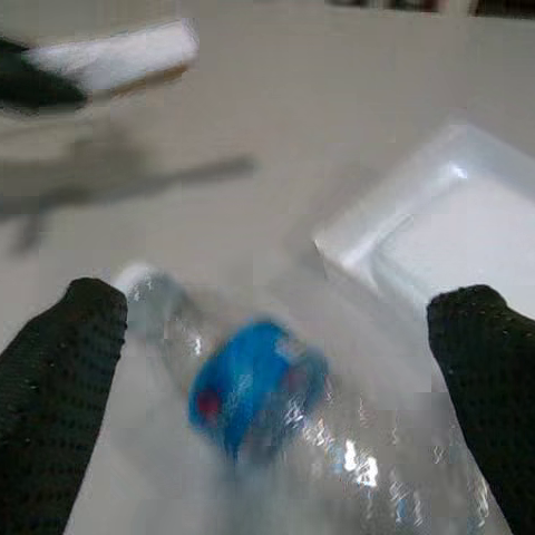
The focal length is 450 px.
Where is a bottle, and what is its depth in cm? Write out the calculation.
Pixel: (264, 392)
Edges: (263, 468), (326, 361)
Span in the image = √((326 - 263)² + (468 - 361)²) = 124 px
True span ≈ 4.5 cm
Distance = focal length · true span / span in the image = 450 · 4.5 / 124 = 16.3 cm
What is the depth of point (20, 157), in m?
0.31
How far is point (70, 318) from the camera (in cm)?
7.8
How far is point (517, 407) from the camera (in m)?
0.07
